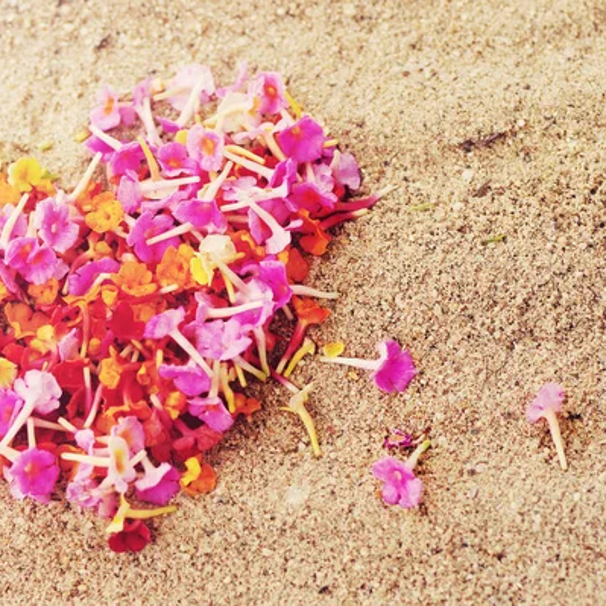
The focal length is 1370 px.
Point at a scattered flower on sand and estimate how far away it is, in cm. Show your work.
Location: (549, 413)
Edge pixels: (544, 385), (562, 468)
Size in the image = √((562 − 544)² + (468 − 385)²) = 85 px
Physical size ≈ 1.2 cm
Distance = focal length × physical size ÷ size in the image = 1370 × 1.2 ÷ 85 = 19.3 cm
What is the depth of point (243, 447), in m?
0.198
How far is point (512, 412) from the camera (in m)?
0.194
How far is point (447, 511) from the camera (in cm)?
19.1
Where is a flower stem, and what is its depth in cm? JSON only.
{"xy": [354, 363], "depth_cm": 19.7}
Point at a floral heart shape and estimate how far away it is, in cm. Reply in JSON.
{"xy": [88, 289], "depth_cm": 19.9}
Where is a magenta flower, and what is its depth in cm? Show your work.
Location: (385, 366)
Edge pixels: (322, 357), (418, 371)
Size in the image = √((418 − 322)² + (371 − 357)²) = 97 px
Physical size ≈ 1.4 cm
Distance = focal length × physical size ÷ size in the image = 1370 × 1.4 ÷ 97 = 19.8 cm
